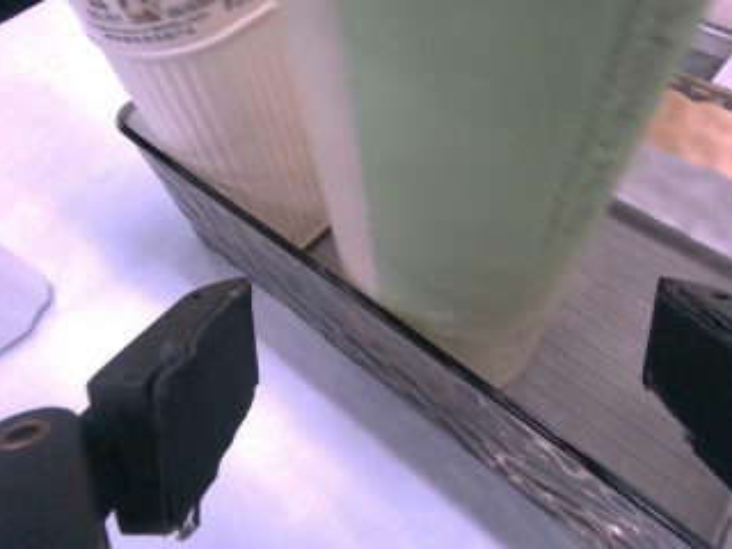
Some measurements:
the depth at the spot at pixel [170, 259] (centimeters)?
About 25.3 cm.
How far into the scene is the spot at pixel [385, 449], counting from the camera (centimeters)?
Approximately 19.5 cm.
distance camera the spot at pixel [147, 35]
Answer in centimeters.
Looks like 13.9 cm.
What is the Euclidean distance between the spot at pixel [191, 392] and the spot at pixel [385, 449] (centimeters)?
approx 13.6 cm
Need depth of the spot at pixel [191, 392] from the camera. Answer in centimeters.
Maybe 7.4 cm.
